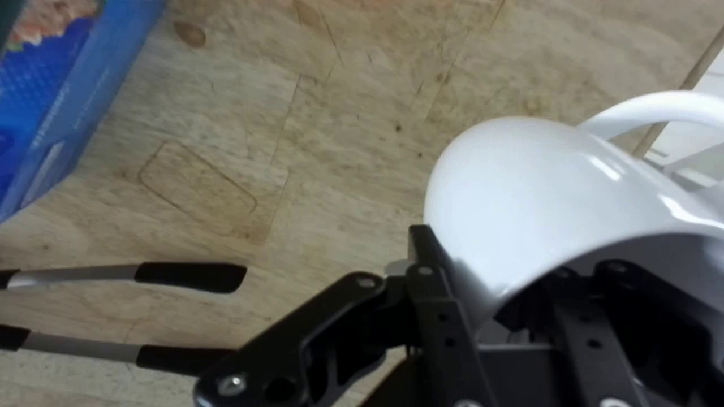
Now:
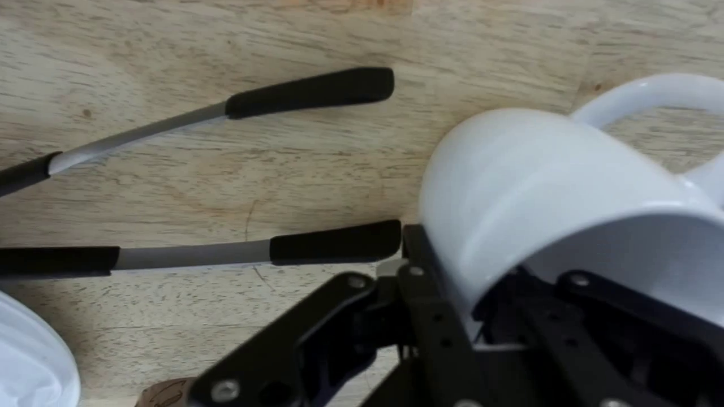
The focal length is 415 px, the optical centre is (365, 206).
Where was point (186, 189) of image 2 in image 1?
[94, 302]
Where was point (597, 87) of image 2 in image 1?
hidden
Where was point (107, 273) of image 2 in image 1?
[15, 350]
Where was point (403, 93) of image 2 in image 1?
[251, 281]
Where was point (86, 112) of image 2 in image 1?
[45, 246]
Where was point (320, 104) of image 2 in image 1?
[193, 286]
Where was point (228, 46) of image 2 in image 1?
[151, 235]
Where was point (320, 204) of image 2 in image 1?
[184, 330]
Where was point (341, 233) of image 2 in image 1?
[192, 352]
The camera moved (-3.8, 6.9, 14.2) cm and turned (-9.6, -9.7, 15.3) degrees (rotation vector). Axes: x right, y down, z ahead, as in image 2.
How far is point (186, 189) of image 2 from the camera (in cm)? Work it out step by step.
In image 1: (94, 302)
Lens distortion: small
Corrected for the turn = (94, 302) rotated by (9.6, 9.7, -15.3) degrees = (213, 278)
Shift in y = 278 − 189 = 89 px
Pixels from centre = 278 − 206 = 72 px
Depth = (focal length × move down − pixels from centre × move ahead) / shift = (415 × 6.9 − 72 × 14.2) / 89 = (2863.5 − 1022.4) / 89 = 1841.1 / 89 = 20.7 cm
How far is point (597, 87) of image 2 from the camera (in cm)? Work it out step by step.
In image 1: hidden, so can't triangulate
Depth by eye ≈ 20.1 cm
